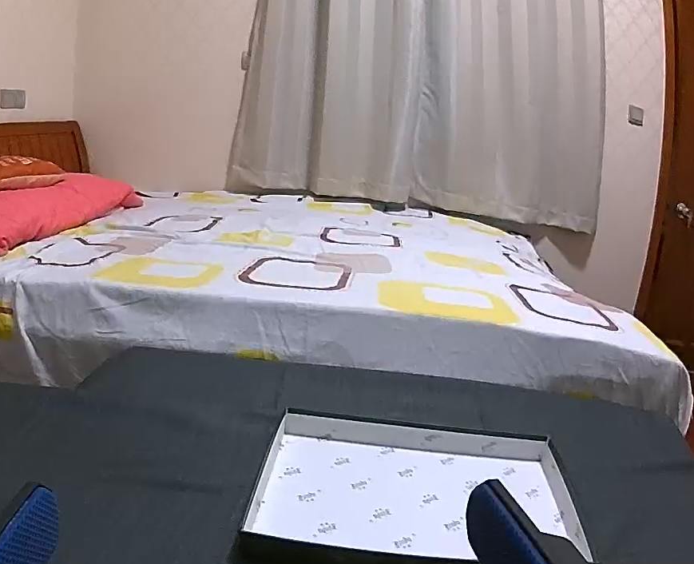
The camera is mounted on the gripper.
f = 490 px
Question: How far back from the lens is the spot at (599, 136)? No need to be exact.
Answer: Maybe 78 inches.

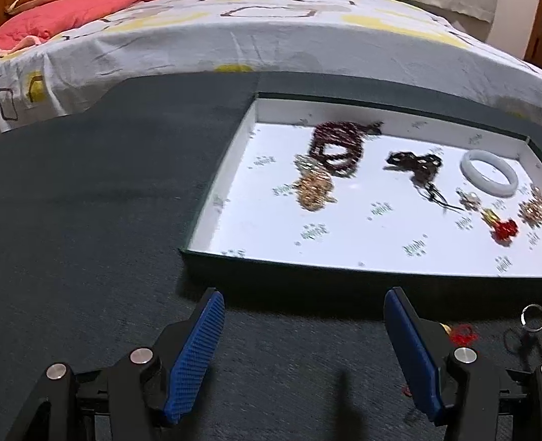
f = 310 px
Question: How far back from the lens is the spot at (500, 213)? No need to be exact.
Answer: Maybe 9 inches.

